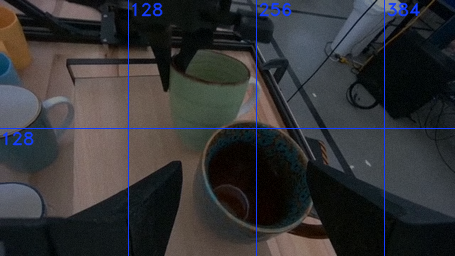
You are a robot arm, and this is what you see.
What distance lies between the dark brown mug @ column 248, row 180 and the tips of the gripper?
approx. 7 in
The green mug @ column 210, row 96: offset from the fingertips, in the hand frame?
1 in to the left, then 0 in up, then 6 in forward
